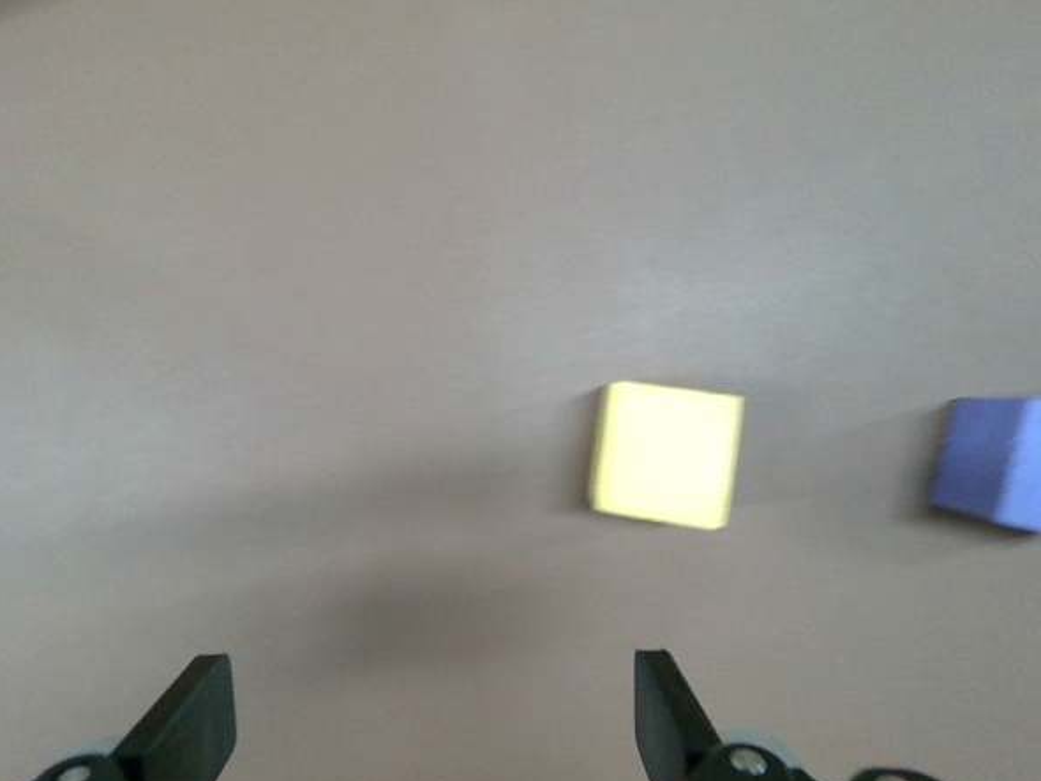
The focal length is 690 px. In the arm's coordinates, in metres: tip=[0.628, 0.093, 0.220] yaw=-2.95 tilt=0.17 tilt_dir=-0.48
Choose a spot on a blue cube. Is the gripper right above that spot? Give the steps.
Blue cube: pixel (988, 478)
Spot straight below the gripper: (510, 512)
Offset right in the picture ~ 0.227 m
Offset up in the picture ~ 0.024 m
Picture right, in the arm's axes = (cos(yaw), sin(yaw)) = (cos(-2.95), sin(-2.95)) = (-0.982, -0.190)
Picture up, in the arm's axes = (-sin(yaw), cos(yaw)) = (0.190, -0.982)
Move = offset right * picture right + offset up * picture up = 0.227 * (-0.982, -0.190) + 0.024 * (0.190, -0.982) = (-0.218, -0.067) m
Goal = tip + move = (0.628, 0.093) + (-0.218, -0.067) = (0.410, 0.026) m
Length of the move = sqrt((-0.218)**2 + (-0.067)**2) = 0.228 m
Lined up (within 0.02 m)? 0.228 >= 0.02, so no
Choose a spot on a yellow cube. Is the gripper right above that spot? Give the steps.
Yellow cube: pixel (666, 448)
Spot straight below the gripper: (510, 512)
Offset right in the picture ~ 0.078 m
Offset up in the picture ~ 0.040 m
Picture right, in the arm's axes = (cos(yaw), sin(yaw)) = (cos(-2.95), sin(-2.95)) = (-0.982, -0.190)
Picture up, in the arm's axes = (-sin(yaw), cos(yaw)) = (0.190, -0.982)
Move = offset right * picture right + offset up * picture up = 0.078 * (-0.982, -0.190) + 0.040 * (0.190, -0.982) = (-0.069, -0.054) m
Goal = tip + move = (0.628, 0.093) + (-0.069, -0.054) = (0.559, 0.039) m
Length of the move = sqrt((-0.069)**2 + (-0.054)**2) = 0.088 m
Lined up (within 0.02 m)? 0.088 >= 0.02, so no
